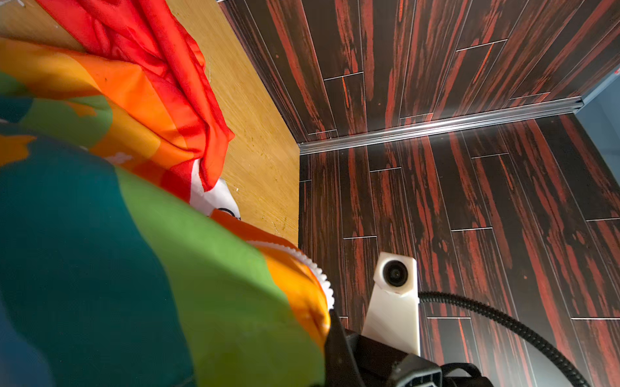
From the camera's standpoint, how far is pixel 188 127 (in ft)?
0.761

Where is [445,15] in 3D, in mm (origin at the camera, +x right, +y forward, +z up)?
(288, 461, 354)

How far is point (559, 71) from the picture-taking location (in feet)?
1.900

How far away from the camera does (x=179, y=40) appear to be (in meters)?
0.229

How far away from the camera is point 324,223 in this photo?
2.563 feet

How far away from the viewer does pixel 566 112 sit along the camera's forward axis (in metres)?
0.683

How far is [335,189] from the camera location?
815mm

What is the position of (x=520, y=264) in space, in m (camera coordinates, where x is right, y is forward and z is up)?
(0.586, 0.581, -0.184)

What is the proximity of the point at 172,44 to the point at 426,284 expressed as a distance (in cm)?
73.7

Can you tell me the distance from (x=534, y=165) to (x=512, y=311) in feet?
1.392

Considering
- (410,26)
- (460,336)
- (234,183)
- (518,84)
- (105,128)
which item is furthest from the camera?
(518,84)

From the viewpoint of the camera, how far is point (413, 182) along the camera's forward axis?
2.434 feet

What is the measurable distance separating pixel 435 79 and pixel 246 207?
600mm

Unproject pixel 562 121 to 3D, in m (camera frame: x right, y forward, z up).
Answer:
(0.823, 0.684, 0.223)

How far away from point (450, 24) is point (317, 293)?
2.046 ft

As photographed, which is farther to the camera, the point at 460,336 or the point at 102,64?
the point at 460,336

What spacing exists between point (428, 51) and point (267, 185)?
1.650 feet

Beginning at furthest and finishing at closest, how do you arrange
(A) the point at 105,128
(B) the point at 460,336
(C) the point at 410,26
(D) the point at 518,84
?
(D) the point at 518,84 → (B) the point at 460,336 → (C) the point at 410,26 → (A) the point at 105,128

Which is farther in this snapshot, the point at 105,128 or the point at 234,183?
the point at 234,183

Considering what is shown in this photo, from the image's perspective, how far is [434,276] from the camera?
63.1cm

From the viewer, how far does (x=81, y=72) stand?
17.9cm

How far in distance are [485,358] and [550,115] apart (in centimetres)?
74.3

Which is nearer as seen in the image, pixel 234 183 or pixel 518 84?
pixel 234 183
